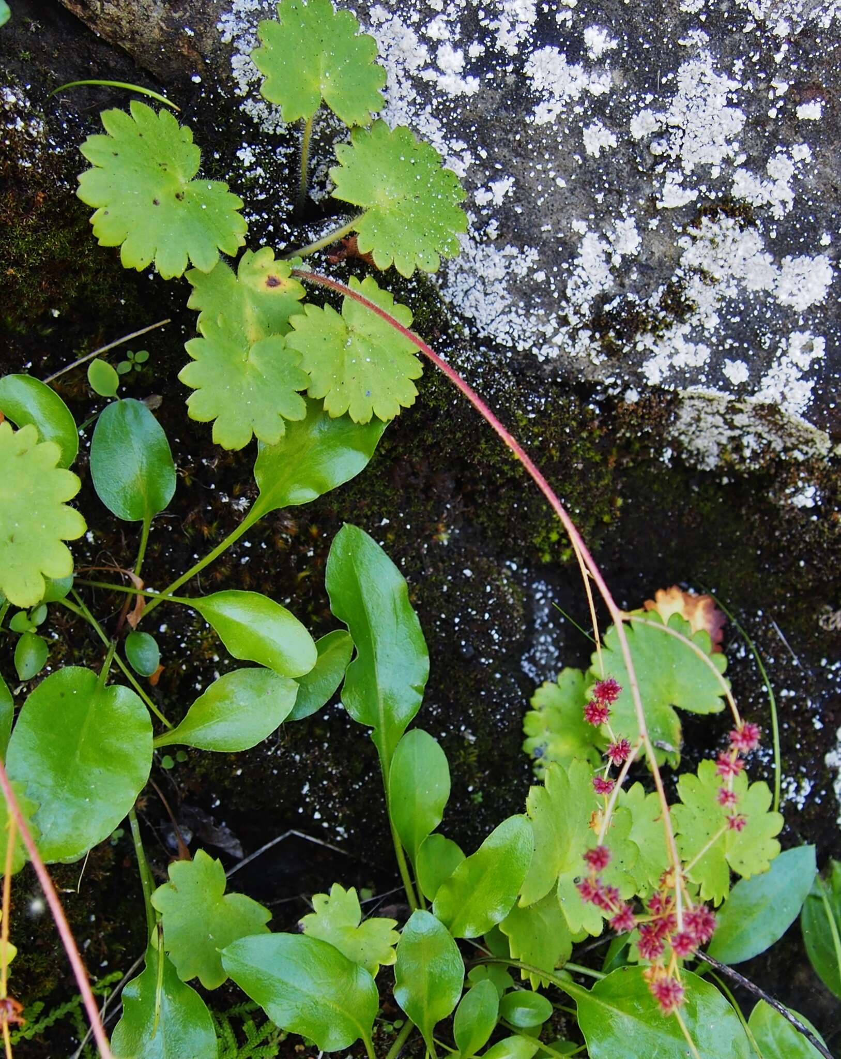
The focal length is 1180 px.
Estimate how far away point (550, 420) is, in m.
0.28
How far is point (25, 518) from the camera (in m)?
0.23
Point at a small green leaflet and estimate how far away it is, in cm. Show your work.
Position in the image: (156, 195)
Opposite edges: (101, 115), (213, 265)
Span in pixels = sqrt((213 - 101)^2 + (265 - 115)^2) = 187 px
True span: about 3.7 cm
Distance = focal length * true span / span in pixels = 1180 * 3.7 / 187 = 23.3 cm
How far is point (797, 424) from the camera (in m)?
0.28
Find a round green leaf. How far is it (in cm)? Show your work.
Position in the image: (80, 759)
Opposite edges: (72, 859), (87, 670)
Span in pixels = sqrt((87 - 72)^2 + (859 - 670)^2) = 190 px
True span: about 3.8 cm
Distance = focal length * true span / span in pixels = 1180 * 3.8 / 190 = 23.6 cm
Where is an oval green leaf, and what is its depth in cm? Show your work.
Position in the image: (376, 636)
Opposite edges: (355, 526), (386, 768)
Span in pixels = sqrt((386 - 355)^2 + (768 - 526)^2) = 244 px
True span: about 5.5 cm
Distance = focal length * true span / span in pixels = 1180 * 5.5 / 244 = 26.6 cm
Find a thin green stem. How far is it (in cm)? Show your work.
Position in the image: (143, 871)
Opposite edges: (133, 806), (150, 939)
Span in pixels = sqrt((150 - 133)^2 + (939 - 806)^2) = 134 px
True span: about 3.0 cm
Distance = focal length * true span / span in pixels = 1180 * 3.0 / 134 = 26.4 cm
